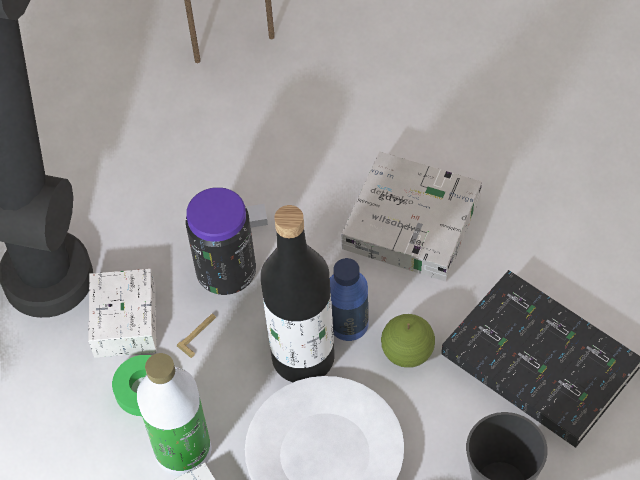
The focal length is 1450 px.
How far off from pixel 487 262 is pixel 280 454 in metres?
0.36

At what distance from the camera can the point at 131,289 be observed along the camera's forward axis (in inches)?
69.33

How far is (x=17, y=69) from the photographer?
1.52 m

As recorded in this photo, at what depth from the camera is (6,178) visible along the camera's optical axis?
5.274 ft

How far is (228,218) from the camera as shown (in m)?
1.70

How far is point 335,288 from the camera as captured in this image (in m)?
1.68

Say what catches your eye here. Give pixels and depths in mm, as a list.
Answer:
- bottle (173, 416): 1548 mm
- hex key (193, 335): 1764 mm

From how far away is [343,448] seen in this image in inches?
66.09

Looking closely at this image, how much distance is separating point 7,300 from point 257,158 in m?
0.37

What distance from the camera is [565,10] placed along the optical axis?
6.660ft

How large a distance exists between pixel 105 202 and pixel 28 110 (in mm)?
333

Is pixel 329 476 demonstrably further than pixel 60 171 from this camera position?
No

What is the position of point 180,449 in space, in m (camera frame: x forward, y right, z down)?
(1.612, -0.155, 0.232)

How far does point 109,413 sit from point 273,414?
196 mm

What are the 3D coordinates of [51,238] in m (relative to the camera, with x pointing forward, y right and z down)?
(1.668, -0.308, -0.002)

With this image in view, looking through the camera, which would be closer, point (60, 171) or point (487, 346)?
point (487, 346)

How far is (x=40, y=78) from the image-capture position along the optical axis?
2.00 metres

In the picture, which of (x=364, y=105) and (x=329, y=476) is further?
(x=364, y=105)
